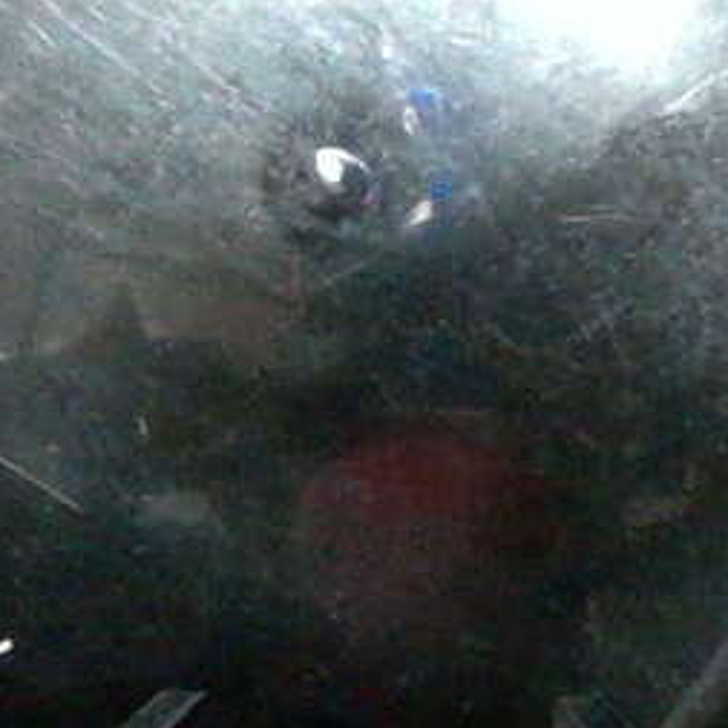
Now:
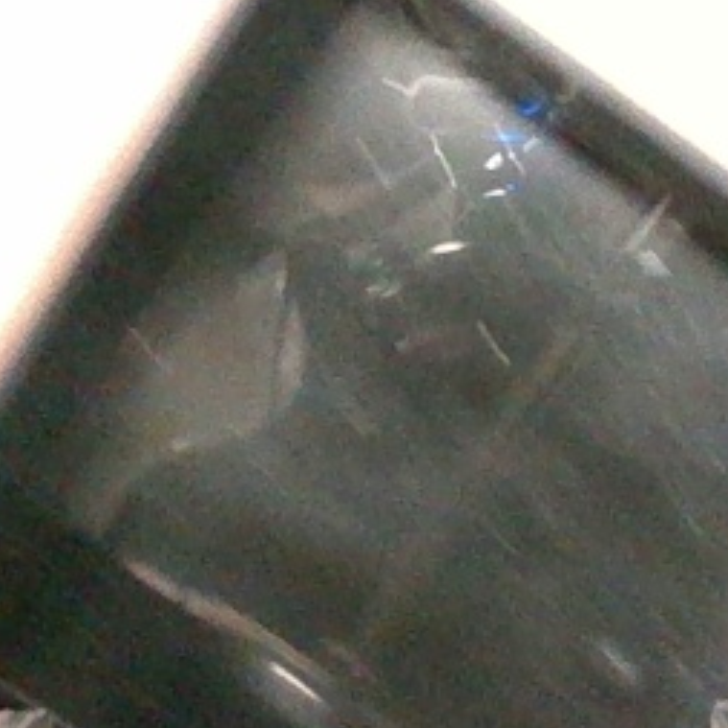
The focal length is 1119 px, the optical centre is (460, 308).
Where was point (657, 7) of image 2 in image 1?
out of view
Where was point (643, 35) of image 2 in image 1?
out of view
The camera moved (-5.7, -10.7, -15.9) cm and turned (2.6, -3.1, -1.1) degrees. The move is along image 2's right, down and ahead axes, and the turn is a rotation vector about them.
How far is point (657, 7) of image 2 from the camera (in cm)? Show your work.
Same point in image 1: out of view, so can't triangulate
Depth ≈ 26.7 cm
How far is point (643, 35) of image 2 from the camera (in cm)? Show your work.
Same point in image 1: out of view, so can't triangulate
Depth ≈ 26.9 cm
